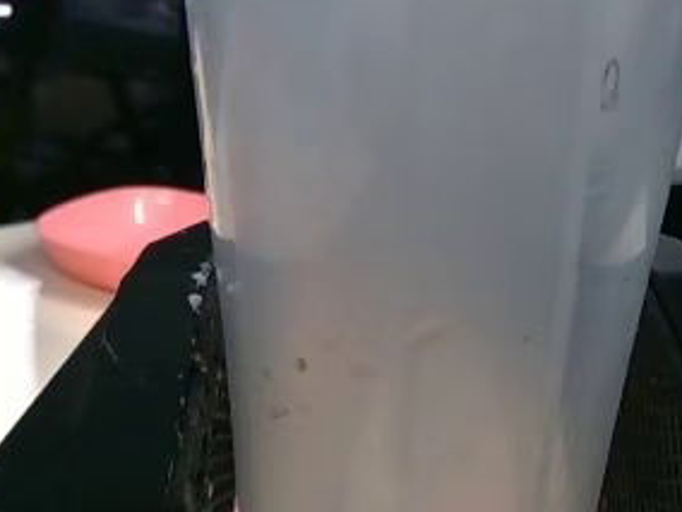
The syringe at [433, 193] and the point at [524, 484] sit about 26 millimeters from each other.
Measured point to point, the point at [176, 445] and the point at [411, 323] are 18 millimeters apart.
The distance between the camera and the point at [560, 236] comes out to 66 millimeters.
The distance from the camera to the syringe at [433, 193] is 64 millimeters.
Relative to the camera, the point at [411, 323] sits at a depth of 69 millimeters.
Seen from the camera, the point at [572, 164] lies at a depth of 64 millimeters.
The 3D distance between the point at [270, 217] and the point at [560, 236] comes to 21 millimeters.
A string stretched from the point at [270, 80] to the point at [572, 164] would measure 21 millimeters.
